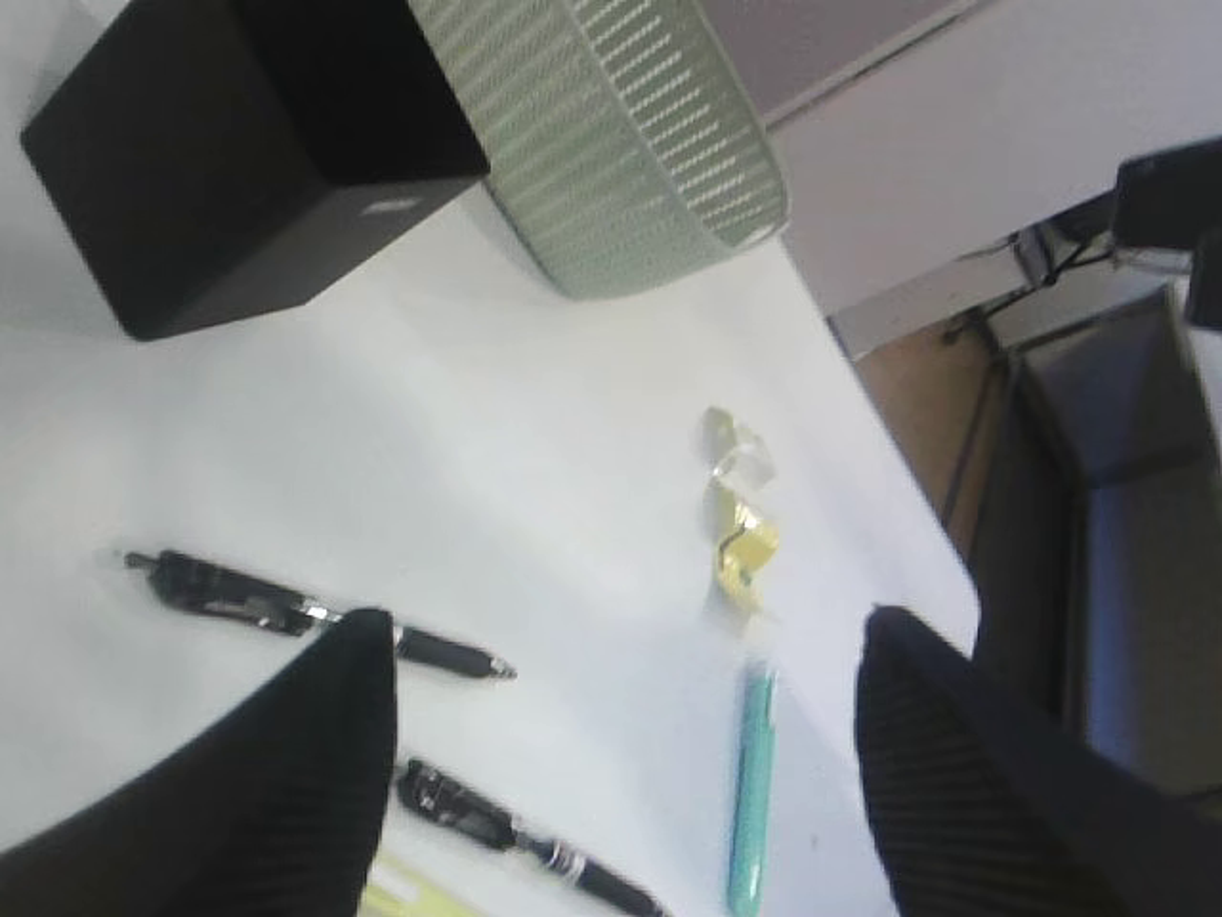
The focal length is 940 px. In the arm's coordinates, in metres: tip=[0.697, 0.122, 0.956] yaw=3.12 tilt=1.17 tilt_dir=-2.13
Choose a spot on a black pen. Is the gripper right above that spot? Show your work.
Black pen: pixel (197, 587)
Where the gripper would land: (7, 818)
Offset right in the picture ≈ 0.028 m
Offset up in the picture ≈ 0.066 m
Picture right, in the arm's axes = (cos(yaw), sin(yaw)) = (cos(3.12), sin(3.12)) = (-1.000, 0.022)
Picture up, in the arm's axes = (-sin(yaw), cos(yaw)) = (-0.022, -1.000)
Move = offset right × picture right + offset up × picture up = 0.028 × (-1.000, 0.022) + 0.066 × (-0.022, -1.000) = (-0.029, -0.065) m
New position = tip + move = (0.697, 0.122) + (-0.029, -0.065) = (0.668, 0.057) m
Distance to move = √((-0.029)² + (-0.065)²) = 0.071 m
Lined up (within 0.02 m)? 0.071 ≥ 0.02, so no
